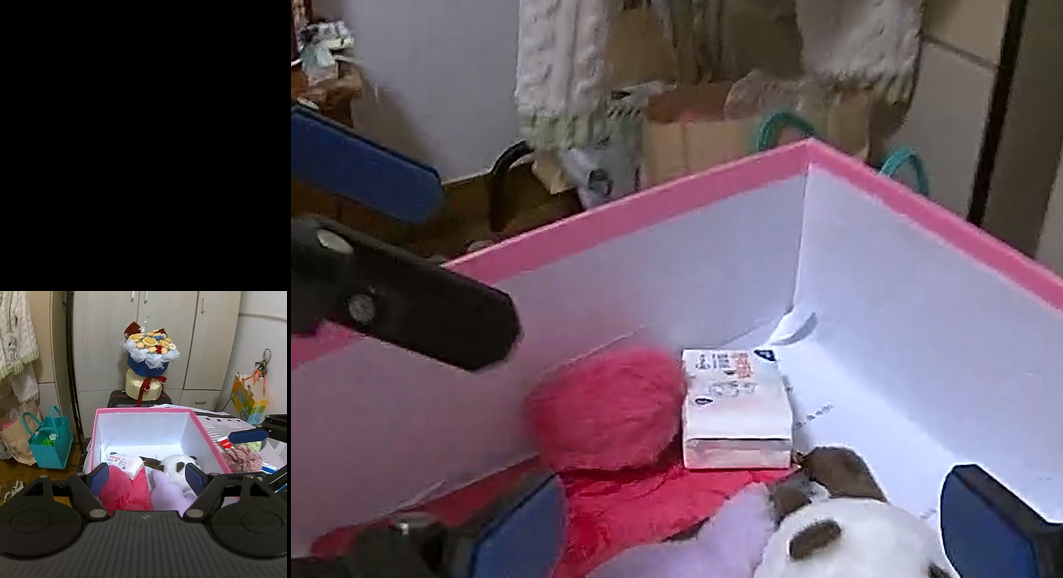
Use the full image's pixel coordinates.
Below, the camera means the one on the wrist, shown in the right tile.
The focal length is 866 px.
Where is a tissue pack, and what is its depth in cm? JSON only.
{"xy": [738, 408], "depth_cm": 34.5}
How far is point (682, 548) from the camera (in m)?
0.282
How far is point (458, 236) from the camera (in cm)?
171.0
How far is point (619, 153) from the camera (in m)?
1.337
